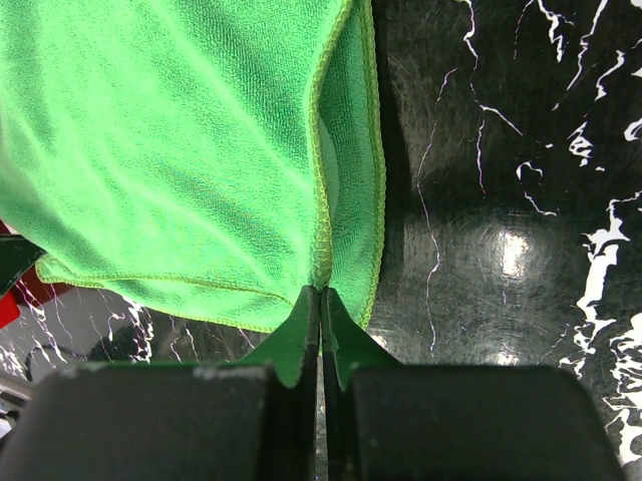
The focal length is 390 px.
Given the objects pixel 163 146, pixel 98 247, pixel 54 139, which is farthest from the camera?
pixel 98 247

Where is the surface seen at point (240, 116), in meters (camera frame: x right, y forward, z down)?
(-0.037, 0.172, -0.056)

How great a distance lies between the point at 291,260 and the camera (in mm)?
197

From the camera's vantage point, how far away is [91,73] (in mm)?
199

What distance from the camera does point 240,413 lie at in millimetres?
32

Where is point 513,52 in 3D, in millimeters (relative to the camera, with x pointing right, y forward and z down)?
(61, 125, -62)

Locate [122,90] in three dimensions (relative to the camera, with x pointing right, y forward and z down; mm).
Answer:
(-101, 195, -77)

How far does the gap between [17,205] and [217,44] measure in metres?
0.219

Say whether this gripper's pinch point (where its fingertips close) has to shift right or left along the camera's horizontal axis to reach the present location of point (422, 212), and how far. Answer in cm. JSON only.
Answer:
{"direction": "right", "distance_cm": 4.2}

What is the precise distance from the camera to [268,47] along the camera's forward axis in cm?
15.5

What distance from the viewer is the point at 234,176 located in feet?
0.624

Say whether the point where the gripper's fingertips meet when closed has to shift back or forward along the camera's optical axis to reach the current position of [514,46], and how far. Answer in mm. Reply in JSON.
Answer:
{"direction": "back", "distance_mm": 25}

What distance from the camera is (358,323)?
195 millimetres

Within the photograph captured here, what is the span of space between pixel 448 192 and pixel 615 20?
7.1cm

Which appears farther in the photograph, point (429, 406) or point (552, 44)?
point (552, 44)

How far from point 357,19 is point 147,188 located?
5.60 inches

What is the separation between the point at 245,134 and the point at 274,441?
154 mm

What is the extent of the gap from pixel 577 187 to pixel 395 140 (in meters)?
0.066

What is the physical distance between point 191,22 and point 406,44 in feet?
0.289

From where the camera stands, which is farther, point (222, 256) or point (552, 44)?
point (222, 256)

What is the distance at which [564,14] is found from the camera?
116mm

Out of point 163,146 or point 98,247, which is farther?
point 98,247

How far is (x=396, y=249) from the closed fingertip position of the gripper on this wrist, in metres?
0.047

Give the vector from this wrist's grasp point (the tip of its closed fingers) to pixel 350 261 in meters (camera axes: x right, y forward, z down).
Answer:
(0.014, 0.033, -0.012)

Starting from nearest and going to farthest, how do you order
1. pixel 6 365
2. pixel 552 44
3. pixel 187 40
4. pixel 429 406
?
1. pixel 429 406
2. pixel 552 44
3. pixel 187 40
4. pixel 6 365

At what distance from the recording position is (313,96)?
5.88 inches

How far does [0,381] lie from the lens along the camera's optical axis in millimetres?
534
